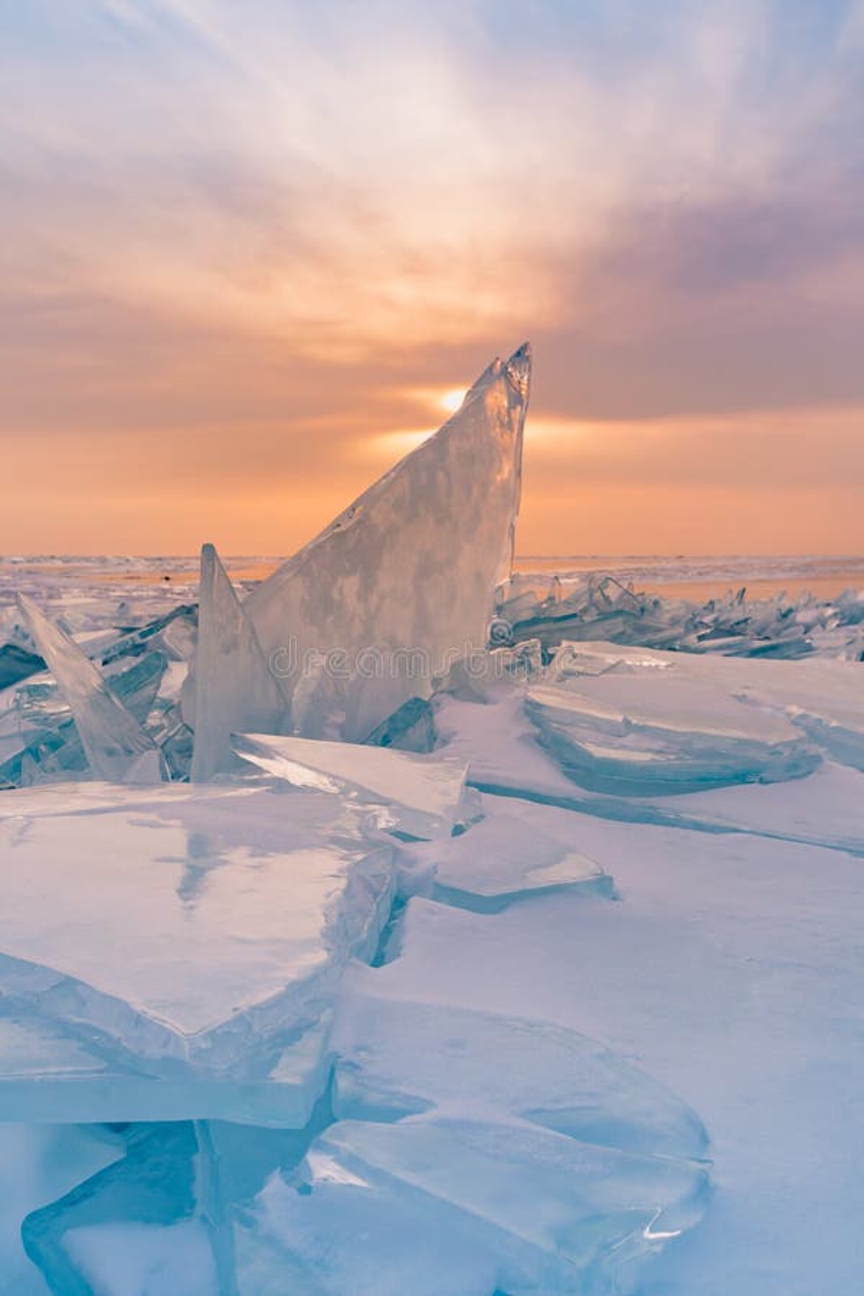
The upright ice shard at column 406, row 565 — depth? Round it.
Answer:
The estimated depth of the upright ice shard at column 406, row 565 from the camera is 3.9 metres.
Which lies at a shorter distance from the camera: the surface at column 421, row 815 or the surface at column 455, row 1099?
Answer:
For the surface at column 421, row 815 versus the surface at column 455, row 1099, closer to the camera is the surface at column 455, row 1099.
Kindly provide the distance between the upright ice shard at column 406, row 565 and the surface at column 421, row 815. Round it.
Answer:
The upright ice shard at column 406, row 565 and the surface at column 421, row 815 are 1.2 metres apart.
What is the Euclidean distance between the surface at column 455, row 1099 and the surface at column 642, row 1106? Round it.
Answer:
The actual distance between the surface at column 455, row 1099 and the surface at column 642, row 1106 is close to 0.3 metres.
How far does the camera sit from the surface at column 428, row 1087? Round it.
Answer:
From where the picture was taken, the surface at column 428, row 1087 is about 2.2 metres away.
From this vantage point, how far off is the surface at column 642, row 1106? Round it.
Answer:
The image puts the surface at column 642, row 1106 at a depth of 2.2 metres.
